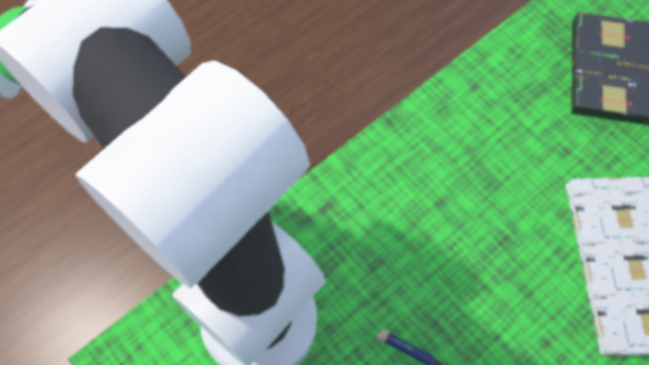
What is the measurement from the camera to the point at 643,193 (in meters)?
0.79

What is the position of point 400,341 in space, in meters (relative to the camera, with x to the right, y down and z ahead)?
(0.080, 0.168, 0.721)

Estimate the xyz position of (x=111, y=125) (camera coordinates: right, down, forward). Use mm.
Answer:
(-128, -34, 403)

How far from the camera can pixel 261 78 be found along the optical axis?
1585 millimetres

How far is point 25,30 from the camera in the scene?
0.43 meters

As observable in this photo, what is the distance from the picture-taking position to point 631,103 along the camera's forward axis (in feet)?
2.73

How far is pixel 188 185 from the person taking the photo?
0.36 meters

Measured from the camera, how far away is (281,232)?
58.1cm

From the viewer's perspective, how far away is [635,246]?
767 mm

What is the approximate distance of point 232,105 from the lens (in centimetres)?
37.4

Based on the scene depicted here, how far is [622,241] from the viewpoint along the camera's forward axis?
770 millimetres
